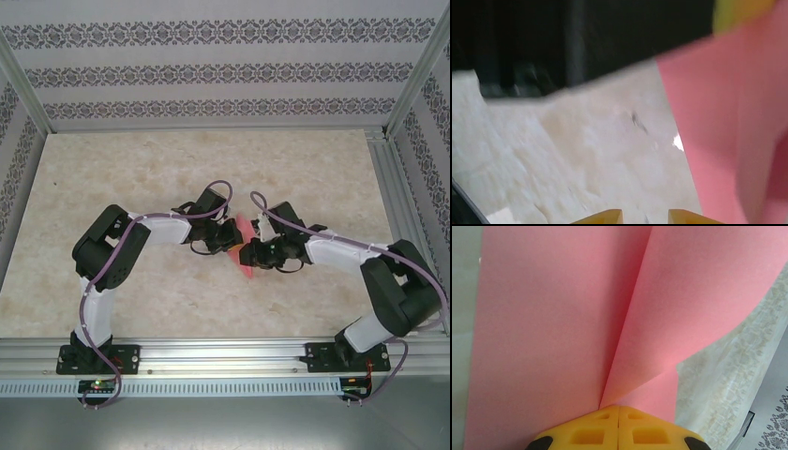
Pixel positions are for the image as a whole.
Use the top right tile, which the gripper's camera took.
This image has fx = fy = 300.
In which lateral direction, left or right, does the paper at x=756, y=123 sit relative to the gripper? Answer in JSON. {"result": "right"}
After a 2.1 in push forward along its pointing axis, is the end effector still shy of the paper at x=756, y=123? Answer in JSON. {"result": false}
